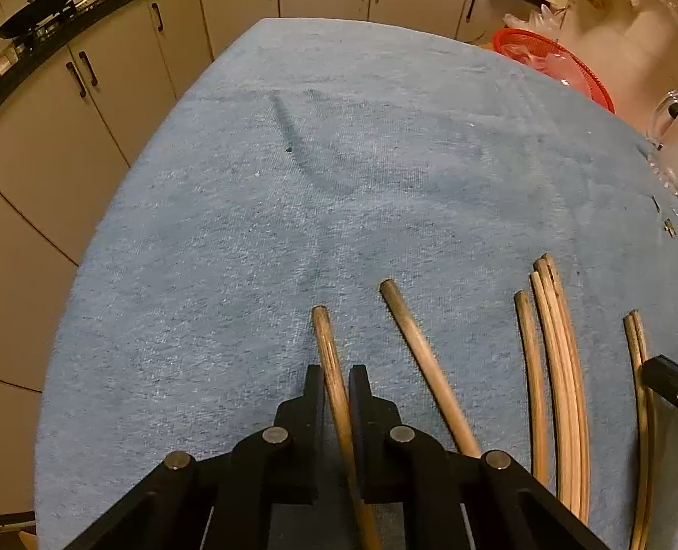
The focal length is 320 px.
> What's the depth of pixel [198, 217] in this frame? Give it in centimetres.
Pixel [198, 217] lies at roughly 15.4 centimetres from the camera.
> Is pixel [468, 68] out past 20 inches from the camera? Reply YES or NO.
NO
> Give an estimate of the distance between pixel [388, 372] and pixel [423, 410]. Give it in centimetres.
A string stretched from pixel [388, 372] to pixel [423, 410] would measure 2.3 centimetres.
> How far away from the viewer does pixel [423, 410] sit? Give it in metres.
Along the camera's viewing axis, pixel [423, 410] is 0.119 metres out.
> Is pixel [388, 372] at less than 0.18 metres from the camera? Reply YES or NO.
YES
